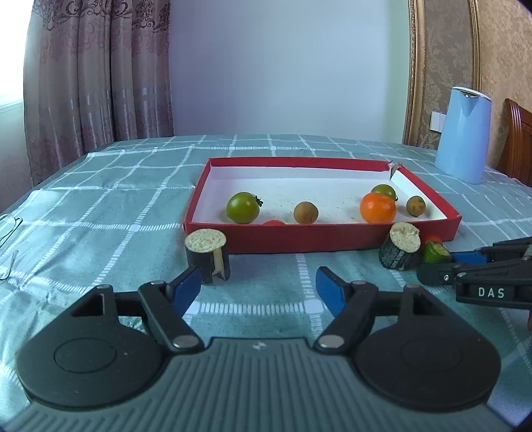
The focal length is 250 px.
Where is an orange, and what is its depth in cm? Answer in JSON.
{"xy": [377, 207], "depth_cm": 25.7}
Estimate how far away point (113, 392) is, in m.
0.037
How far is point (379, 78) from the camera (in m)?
0.947
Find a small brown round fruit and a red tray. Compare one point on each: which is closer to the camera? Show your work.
Small brown round fruit: at (305, 212), depth: about 25.4 cm
Red tray: at (333, 183), depth: about 36.9 cm
Comparison: 25.4 < 36.9
Answer: small brown round fruit
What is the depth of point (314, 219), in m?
0.257
